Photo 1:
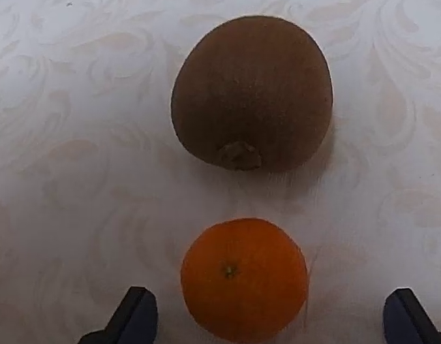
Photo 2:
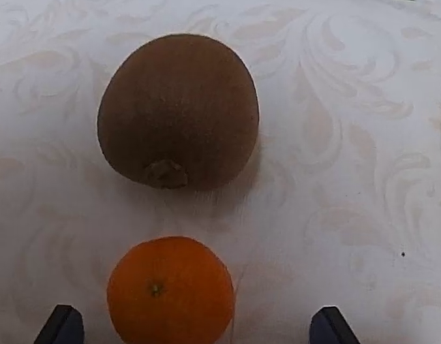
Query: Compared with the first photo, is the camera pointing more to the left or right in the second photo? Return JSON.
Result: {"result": "right"}
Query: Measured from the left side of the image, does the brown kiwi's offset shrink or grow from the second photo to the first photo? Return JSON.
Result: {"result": "grow"}
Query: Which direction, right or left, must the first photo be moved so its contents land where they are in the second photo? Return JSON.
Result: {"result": "left"}
